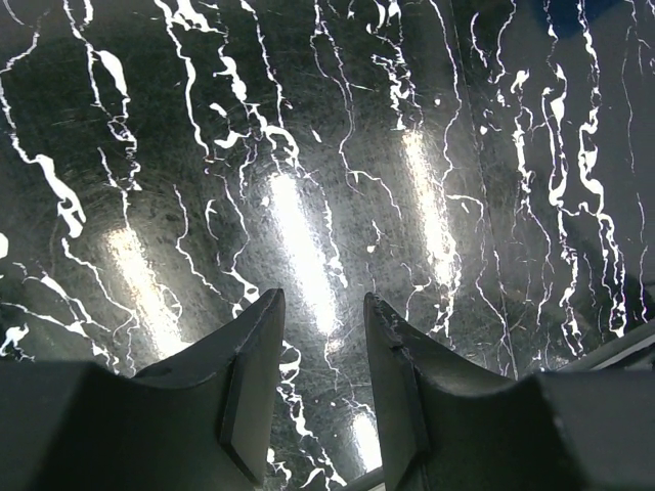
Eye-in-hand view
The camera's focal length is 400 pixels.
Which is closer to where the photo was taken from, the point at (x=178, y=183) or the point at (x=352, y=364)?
point at (x=178, y=183)
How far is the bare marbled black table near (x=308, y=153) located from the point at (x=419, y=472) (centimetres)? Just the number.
24.5
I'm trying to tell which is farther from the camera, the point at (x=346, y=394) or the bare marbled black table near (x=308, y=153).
point at (x=346, y=394)
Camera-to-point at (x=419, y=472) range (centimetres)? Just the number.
6.7
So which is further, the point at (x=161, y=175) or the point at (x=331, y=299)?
point at (x=331, y=299)
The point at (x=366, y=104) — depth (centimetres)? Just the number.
29.3
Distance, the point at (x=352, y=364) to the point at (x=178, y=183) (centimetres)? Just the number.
19.4
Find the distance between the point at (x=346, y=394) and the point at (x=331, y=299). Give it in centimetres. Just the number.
8.6
